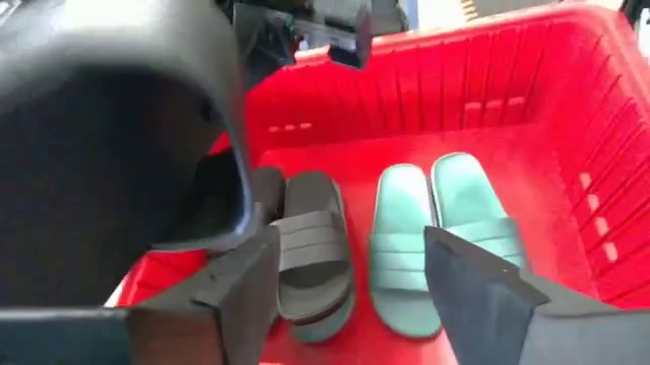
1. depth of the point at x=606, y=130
I'd estimate 38.7 centimetres.
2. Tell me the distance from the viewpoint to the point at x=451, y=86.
Close to 50.7 centimetres.
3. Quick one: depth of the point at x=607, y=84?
I'd say 38.5 centimetres.
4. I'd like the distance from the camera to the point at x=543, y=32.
42.7 centimetres.
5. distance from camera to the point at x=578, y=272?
Maybe 42.8 centimetres.
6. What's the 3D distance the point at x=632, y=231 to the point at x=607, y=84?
My estimate is 17.2 centimetres.
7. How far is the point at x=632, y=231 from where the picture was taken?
35.8 centimetres, roughly.
